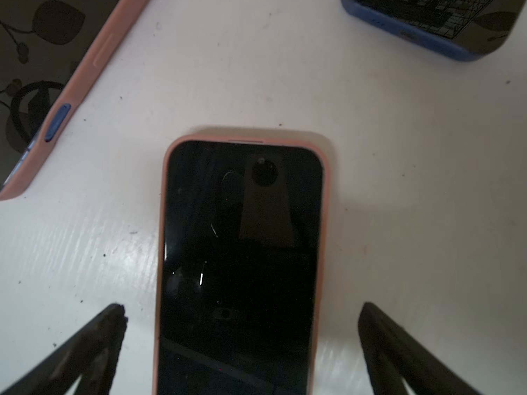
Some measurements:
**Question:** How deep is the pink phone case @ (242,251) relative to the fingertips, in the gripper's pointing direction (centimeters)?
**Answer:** That'd be 2.0 cm.

